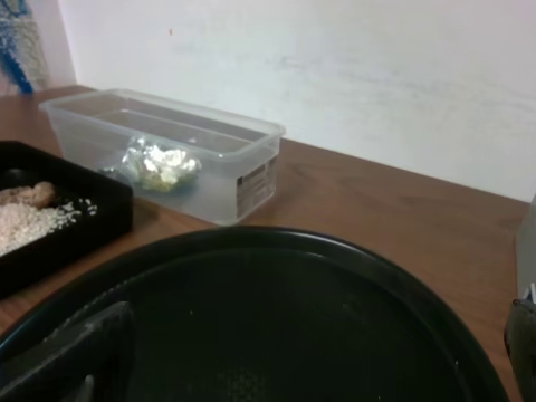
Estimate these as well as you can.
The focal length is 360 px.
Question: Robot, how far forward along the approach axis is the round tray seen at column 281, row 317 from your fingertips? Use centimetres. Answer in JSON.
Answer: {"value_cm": 17.5}

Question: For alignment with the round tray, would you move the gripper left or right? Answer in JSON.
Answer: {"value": "left"}

